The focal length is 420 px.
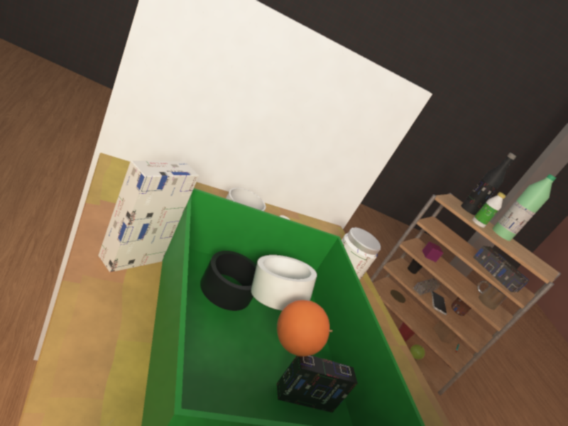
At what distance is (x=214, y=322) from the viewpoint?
0.64 m

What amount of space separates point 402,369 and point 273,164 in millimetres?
519

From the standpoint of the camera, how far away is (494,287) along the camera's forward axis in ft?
5.94

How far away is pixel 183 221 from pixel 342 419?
1.204ft

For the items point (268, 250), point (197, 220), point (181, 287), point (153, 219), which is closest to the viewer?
point (181, 287)

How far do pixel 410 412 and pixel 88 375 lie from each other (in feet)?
1.26

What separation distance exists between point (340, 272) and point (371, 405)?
23.5cm

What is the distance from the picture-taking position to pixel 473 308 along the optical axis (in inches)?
69.92

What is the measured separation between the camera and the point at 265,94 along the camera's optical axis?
889 mm

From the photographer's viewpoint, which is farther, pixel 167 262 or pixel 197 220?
pixel 197 220

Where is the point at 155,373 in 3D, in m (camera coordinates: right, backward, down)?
(-0.146, -0.477, 0.183)

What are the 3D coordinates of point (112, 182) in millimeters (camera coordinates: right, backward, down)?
(-334, -815, -60)

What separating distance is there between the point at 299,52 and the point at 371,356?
1.961 ft

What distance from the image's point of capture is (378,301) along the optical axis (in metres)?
0.91

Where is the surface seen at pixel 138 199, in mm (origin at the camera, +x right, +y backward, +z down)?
(-197, -565, -19)

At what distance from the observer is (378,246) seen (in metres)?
0.88

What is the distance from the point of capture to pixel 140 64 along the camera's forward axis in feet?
2.63

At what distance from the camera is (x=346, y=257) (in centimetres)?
74.5

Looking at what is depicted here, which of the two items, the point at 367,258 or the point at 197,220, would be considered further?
the point at 367,258

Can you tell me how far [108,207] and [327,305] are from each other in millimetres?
428

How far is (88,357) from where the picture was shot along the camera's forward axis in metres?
0.50

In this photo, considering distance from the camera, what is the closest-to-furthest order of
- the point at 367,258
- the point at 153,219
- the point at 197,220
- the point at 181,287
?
the point at 181,287
the point at 153,219
the point at 197,220
the point at 367,258

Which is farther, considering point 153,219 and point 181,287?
point 153,219
